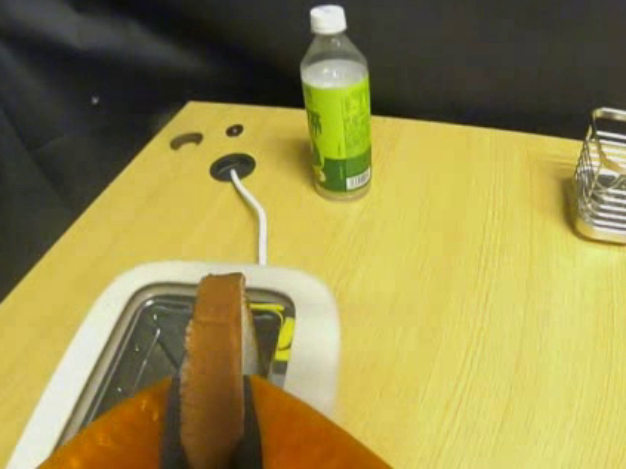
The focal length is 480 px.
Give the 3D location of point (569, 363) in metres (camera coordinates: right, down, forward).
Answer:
(0.198, 0.113, 0.320)

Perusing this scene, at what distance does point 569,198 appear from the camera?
17.62 inches

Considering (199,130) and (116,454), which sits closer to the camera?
(116,454)

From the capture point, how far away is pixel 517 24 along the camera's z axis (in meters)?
0.472

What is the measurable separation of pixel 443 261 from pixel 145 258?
0.885 ft

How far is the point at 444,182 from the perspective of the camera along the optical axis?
47.9cm

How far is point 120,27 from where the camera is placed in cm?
60.1

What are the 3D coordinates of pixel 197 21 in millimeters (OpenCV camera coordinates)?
(-144, -324, 573)

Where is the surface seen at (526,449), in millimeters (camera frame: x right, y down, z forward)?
(151, 167, 277)

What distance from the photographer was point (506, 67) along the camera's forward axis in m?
0.518

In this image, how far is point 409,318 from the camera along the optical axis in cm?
36.8

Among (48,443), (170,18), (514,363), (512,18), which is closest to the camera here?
(48,443)

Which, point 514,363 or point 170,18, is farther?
point 170,18

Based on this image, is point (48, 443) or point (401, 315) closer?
point (48, 443)

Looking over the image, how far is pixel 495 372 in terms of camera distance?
32.5cm

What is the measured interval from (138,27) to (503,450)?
703mm

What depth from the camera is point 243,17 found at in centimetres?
55.4

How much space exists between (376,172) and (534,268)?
0.201 metres

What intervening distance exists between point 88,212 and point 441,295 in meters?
0.381

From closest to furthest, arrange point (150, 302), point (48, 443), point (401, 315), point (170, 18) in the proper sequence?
point (48, 443) → point (150, 302) → point (401, 315) → point (170, 18)

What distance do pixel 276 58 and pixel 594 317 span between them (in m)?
0.505

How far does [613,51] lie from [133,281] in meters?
0.571

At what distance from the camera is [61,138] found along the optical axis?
758 mm
